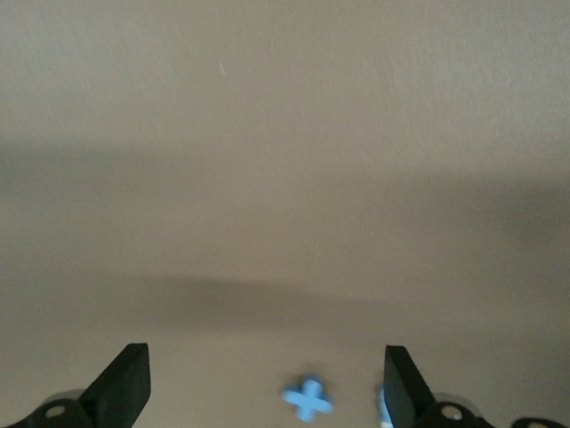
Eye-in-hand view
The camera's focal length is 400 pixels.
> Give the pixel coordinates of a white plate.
no white plate in view
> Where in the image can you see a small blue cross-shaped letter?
(308, 399)
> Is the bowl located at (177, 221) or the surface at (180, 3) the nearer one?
not visible
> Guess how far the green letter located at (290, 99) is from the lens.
not in frame
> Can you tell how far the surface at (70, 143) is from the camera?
about 0.222 m
